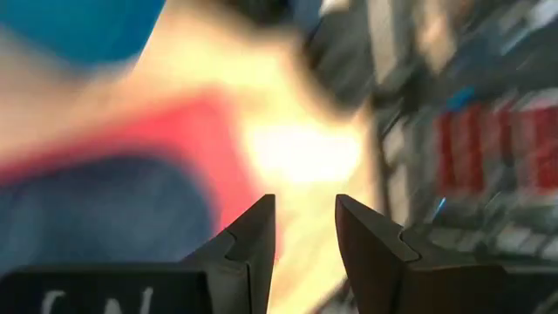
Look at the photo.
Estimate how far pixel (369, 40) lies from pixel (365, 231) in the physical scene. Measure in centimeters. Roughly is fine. About 56 centimeters.
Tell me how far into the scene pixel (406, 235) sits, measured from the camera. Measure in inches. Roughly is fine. About 3 inches.
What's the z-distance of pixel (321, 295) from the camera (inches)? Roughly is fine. About 20 inches.
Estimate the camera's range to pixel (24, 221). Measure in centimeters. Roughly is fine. About 20 centimeters.
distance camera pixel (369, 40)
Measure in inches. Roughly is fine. About 22 inches.
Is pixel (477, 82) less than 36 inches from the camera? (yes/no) Yes.
